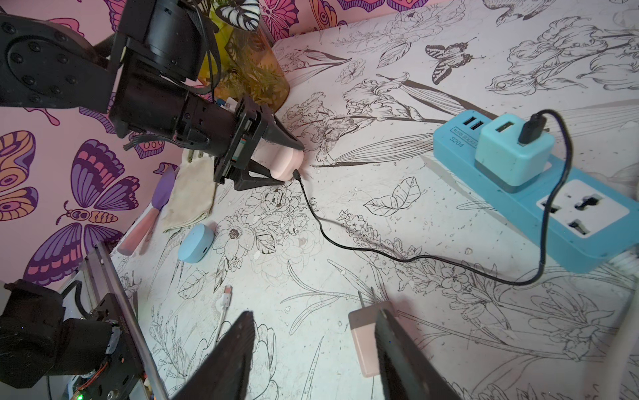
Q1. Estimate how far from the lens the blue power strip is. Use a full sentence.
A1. The blue power strip has a depth from the camera of 15.2 cm.

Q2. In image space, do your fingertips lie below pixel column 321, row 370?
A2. No.

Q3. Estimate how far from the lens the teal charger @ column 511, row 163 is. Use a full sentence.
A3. The teal charger @ column 511, row 163 has a depth from the camera of 16.3 cm.

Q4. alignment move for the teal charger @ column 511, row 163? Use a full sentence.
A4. Centering the claw on the teal charger @ column 511, row 163 means moving it 14.3 cm to the right and 3.5 cm up.

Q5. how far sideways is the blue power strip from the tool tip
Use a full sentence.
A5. The arm's lateral step to align the jaws with the blue power strip is 17.9 cm to the right.

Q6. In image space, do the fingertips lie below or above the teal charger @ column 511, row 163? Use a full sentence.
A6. The fingertips appear below the teal charger @ column 511, row 163 in the picture.

